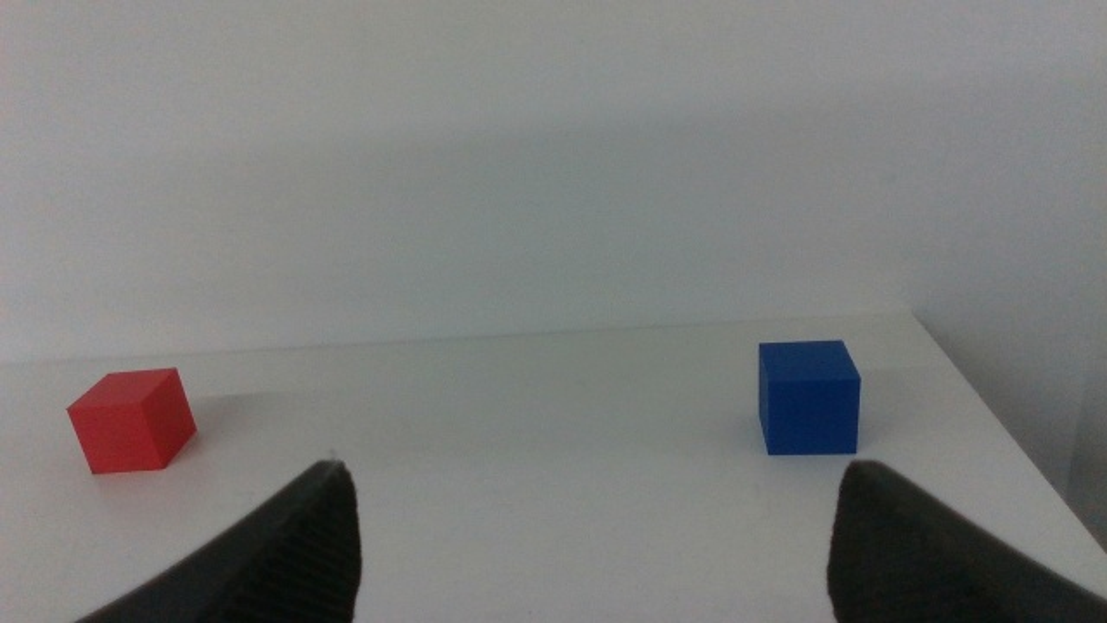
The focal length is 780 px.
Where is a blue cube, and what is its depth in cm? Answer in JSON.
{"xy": [808, 397], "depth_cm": 44.6}
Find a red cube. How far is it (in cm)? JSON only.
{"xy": [130, 421], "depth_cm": 50.4}
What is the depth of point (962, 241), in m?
0.606
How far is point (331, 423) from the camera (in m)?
0.556
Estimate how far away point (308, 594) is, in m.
0.097
